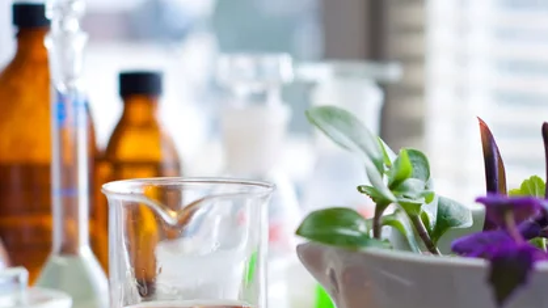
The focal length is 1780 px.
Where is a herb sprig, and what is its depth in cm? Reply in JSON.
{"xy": [386, 193], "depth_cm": 53.7}
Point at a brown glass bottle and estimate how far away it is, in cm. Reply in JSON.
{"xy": [137, 163], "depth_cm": 84.6}
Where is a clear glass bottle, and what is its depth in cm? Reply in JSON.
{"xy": [262, 157], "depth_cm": 91.0}
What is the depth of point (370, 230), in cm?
55.1
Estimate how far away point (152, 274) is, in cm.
58.5
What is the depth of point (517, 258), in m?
0.484
